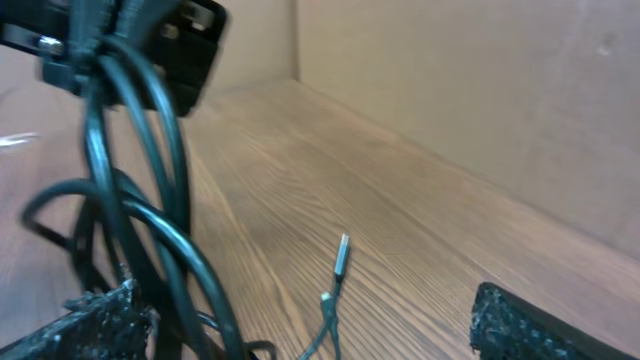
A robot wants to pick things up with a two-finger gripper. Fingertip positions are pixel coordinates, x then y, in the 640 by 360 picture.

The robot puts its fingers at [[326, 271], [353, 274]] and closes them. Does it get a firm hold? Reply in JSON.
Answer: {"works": true}

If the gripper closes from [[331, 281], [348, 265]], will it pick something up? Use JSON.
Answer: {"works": false, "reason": "finger_hits_object"}

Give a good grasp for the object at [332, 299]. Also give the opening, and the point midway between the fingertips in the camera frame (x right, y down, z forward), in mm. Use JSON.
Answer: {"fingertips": [[323, 277], [354, 283]], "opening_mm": 36, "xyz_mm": [25, 120, 383]}

